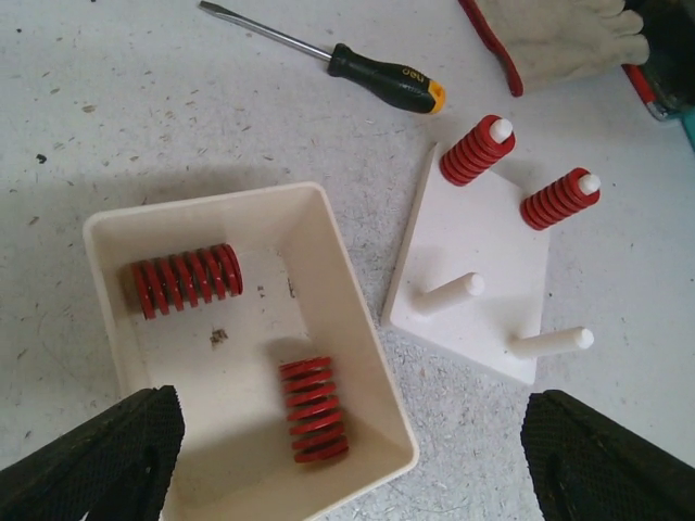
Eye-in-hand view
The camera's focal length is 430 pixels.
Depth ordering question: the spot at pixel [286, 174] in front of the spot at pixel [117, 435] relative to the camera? no
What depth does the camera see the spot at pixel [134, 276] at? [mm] It's about 211 millimetres away.
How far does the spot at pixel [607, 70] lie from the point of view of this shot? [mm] Somewhere near 473 millimetres.
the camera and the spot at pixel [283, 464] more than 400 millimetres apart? no
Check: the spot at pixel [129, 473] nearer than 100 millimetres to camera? yes
